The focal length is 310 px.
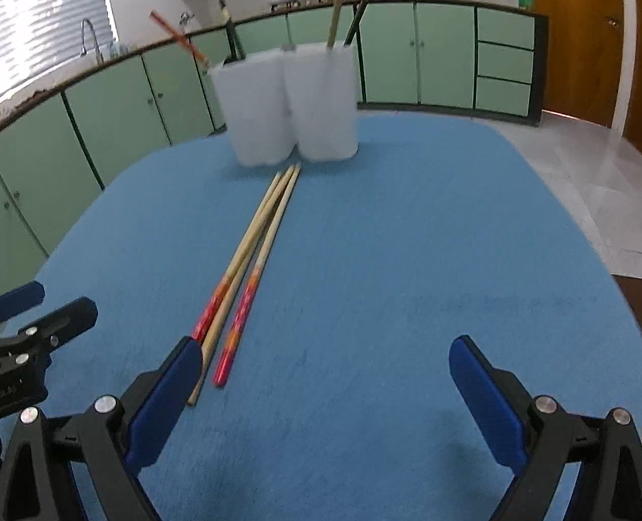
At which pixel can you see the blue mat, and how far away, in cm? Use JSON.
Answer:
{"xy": [402, 253], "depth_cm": 21.3}

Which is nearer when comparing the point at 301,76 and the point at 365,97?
the point at 301,76

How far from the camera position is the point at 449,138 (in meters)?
0.34

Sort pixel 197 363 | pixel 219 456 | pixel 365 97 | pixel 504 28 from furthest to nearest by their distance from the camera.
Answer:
pixel 365 97 → pixel 504 28 → pixel 219 456 → pixel 197 363

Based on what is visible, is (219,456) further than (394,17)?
No

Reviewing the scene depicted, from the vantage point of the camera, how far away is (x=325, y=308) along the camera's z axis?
0.623 ft

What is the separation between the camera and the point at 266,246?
23.3 centimetres

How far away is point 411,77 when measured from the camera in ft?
5.44

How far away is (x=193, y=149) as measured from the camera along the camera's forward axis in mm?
429

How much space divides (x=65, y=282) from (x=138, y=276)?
0.11 m

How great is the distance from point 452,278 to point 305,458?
14.0 cm

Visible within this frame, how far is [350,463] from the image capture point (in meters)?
0.12

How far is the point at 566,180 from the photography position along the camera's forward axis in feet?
3.58

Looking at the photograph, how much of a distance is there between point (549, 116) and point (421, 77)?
43.37 inches

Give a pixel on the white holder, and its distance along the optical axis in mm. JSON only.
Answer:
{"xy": [295, 104], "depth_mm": 285}

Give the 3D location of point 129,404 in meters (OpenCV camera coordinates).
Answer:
(-0.053, 0.040, 0.067)

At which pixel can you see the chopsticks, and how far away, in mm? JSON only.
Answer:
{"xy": [254, 279], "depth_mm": 211}

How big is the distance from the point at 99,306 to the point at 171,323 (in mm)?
88

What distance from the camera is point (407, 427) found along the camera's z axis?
0.13 m

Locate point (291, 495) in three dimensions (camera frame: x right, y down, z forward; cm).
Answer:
(-1.4, 10.8, 11.3)
